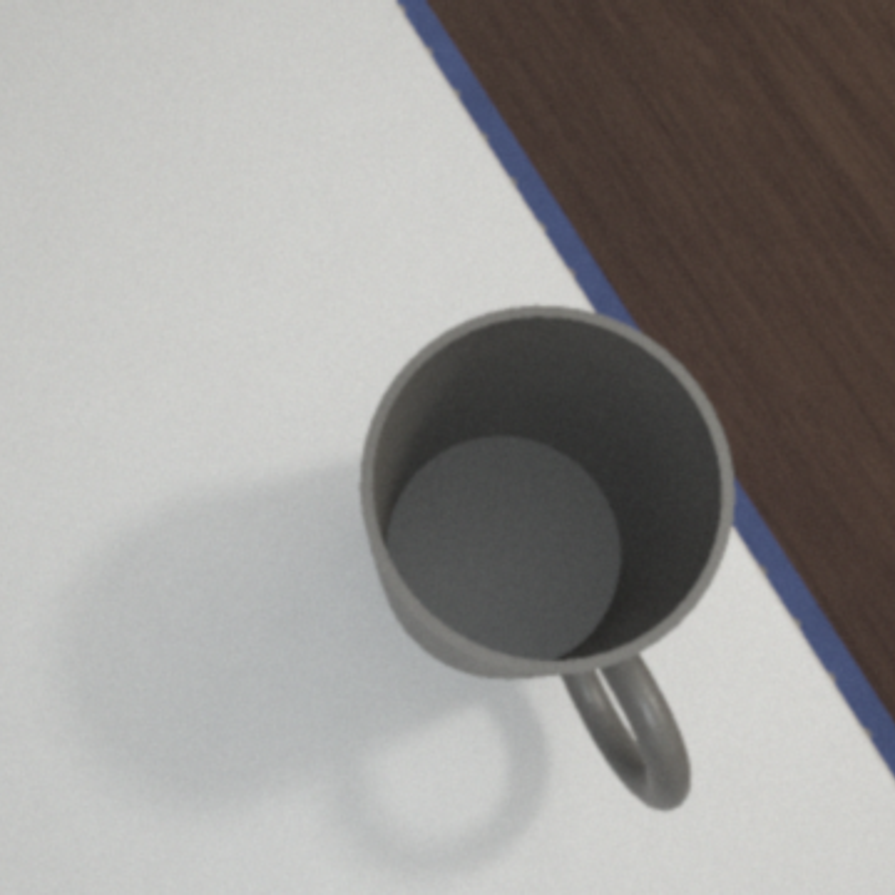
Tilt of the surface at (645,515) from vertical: 1 deg
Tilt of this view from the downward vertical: 14 deg
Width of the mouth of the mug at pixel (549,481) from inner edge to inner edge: 76 millimeters
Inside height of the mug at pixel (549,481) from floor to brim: 100 millimeters
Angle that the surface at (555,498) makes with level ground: 0 deg
